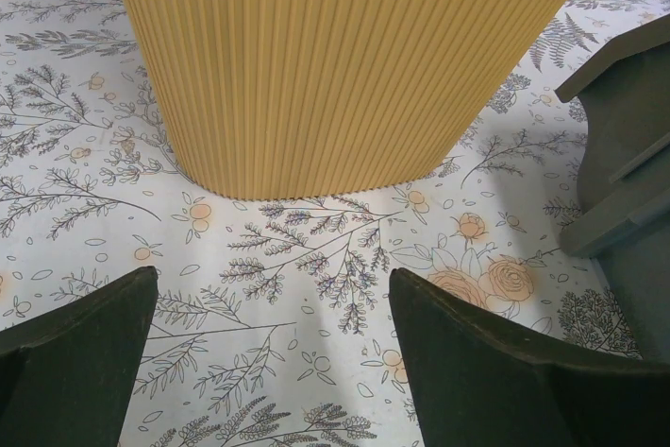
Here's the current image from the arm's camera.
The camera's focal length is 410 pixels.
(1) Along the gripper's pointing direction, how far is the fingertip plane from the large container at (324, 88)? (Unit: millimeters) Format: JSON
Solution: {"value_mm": 78}
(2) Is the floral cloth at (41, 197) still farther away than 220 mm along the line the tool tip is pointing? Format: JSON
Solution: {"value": false}
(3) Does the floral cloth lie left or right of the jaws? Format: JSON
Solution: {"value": "left"}
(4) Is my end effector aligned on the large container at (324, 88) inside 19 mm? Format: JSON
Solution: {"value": false}
